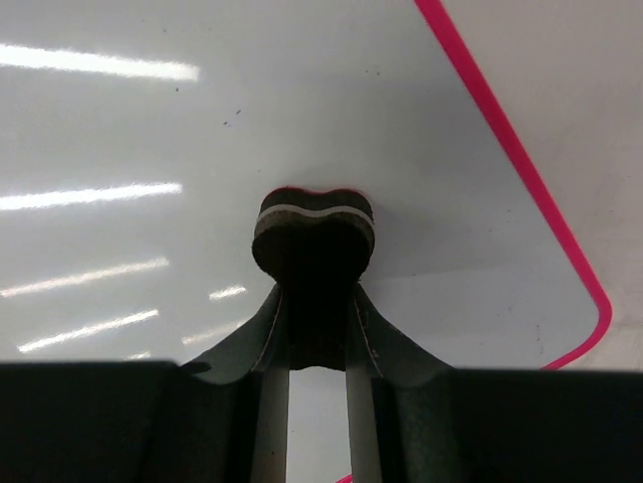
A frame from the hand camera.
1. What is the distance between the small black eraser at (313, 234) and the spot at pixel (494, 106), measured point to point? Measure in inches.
3.0 in or so.
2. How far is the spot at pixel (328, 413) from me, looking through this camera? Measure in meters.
It's roughly 0.204 m from the lens.
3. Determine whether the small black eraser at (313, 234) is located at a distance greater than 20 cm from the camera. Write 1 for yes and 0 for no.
0
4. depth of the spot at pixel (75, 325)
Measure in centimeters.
About 16.3 cm.
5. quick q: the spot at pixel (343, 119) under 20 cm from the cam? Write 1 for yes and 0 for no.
1
